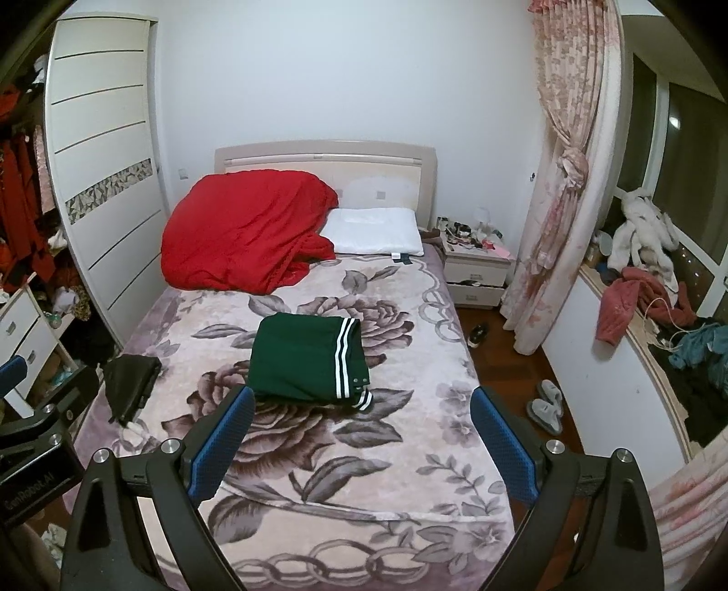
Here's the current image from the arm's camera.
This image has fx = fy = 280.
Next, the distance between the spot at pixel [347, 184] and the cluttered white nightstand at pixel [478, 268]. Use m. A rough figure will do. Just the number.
0.9

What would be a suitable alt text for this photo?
Two robot arms reach toward a bed with a folded dark green garment lying on a floral blanket.

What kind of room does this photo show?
It shows a bedroom with a large bed in the middle.

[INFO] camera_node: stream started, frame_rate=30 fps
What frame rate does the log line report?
30 fps

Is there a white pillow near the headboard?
Yes, there is.

